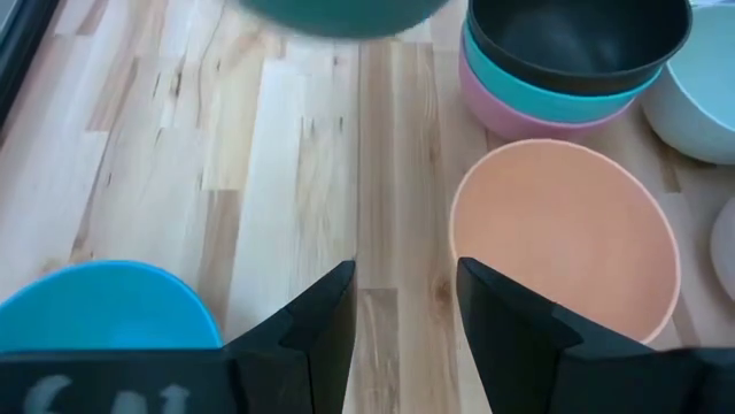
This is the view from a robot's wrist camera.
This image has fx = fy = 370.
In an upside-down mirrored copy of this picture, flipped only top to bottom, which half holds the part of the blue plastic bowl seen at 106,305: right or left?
left

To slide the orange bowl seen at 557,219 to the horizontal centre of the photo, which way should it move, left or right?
left

